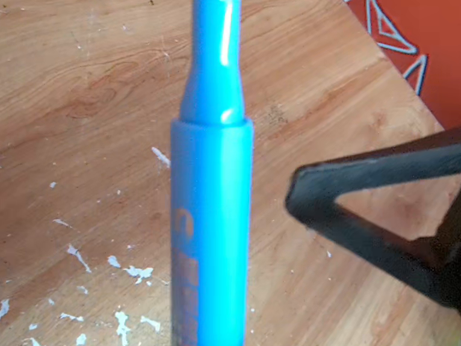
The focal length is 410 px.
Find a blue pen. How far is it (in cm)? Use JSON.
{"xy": [210, 127], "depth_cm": 6.6}
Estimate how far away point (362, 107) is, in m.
0.479
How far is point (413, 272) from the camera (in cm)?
14.8
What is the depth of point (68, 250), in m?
0.272
